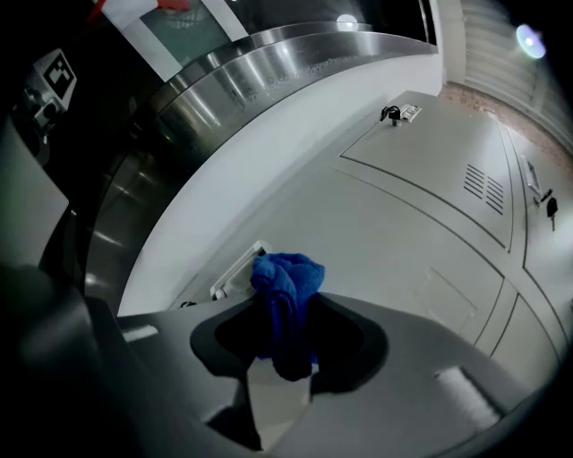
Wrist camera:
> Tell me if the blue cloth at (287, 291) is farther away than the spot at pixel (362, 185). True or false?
False
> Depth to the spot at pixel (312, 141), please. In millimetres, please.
Around 248 millimetres.
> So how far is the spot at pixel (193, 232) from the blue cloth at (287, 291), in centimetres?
Somewhere around 20.7 centimetres.
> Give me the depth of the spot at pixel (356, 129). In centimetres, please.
It's roughly 21.1 centimetres from the lens.
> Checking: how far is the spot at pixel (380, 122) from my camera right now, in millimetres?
Somewhere near 194 millimetres.
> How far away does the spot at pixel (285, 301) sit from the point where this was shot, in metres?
Roughly 0.079 metres from the viewpoint.
